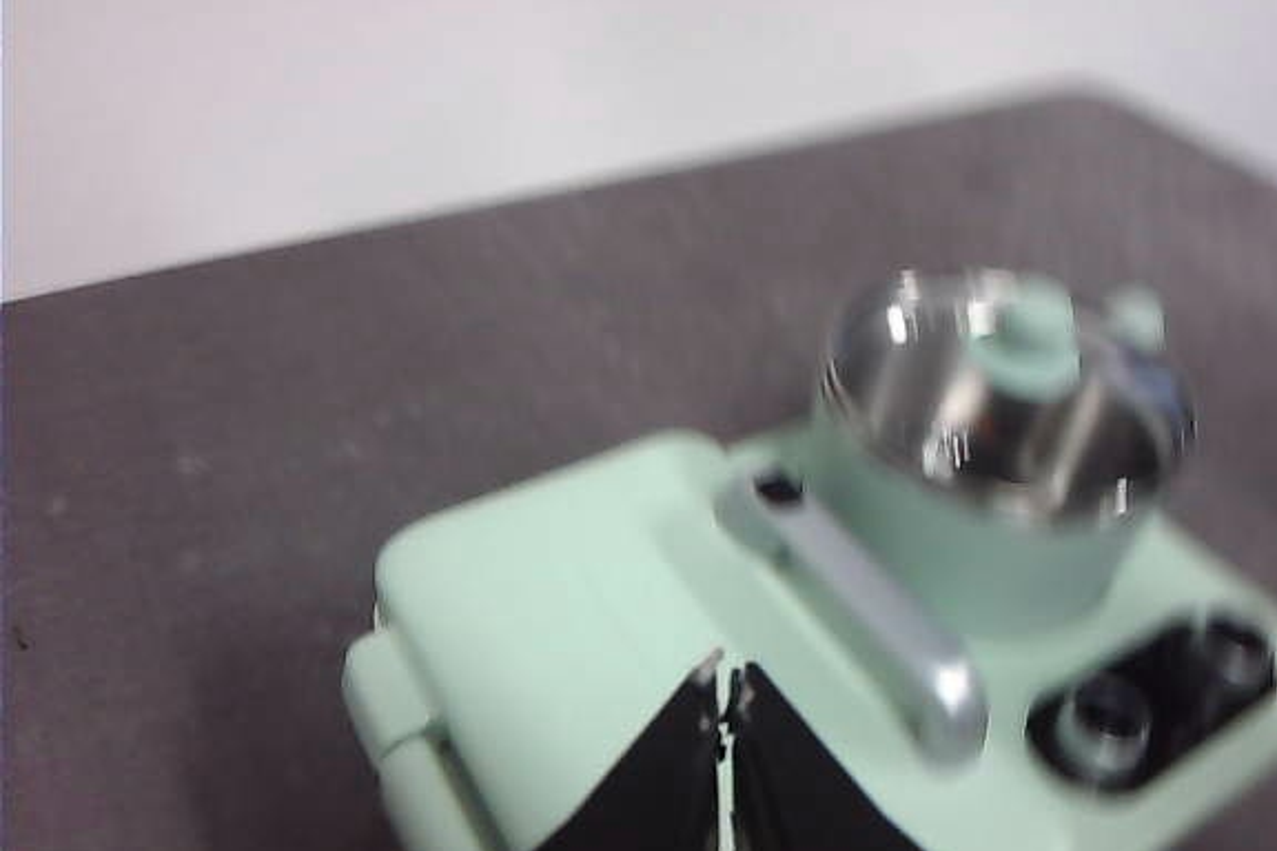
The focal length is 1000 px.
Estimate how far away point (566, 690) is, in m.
0.364
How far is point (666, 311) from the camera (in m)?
0.692
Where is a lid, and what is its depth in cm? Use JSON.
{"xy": [1012, 373], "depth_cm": 42.0}
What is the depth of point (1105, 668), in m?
0.436
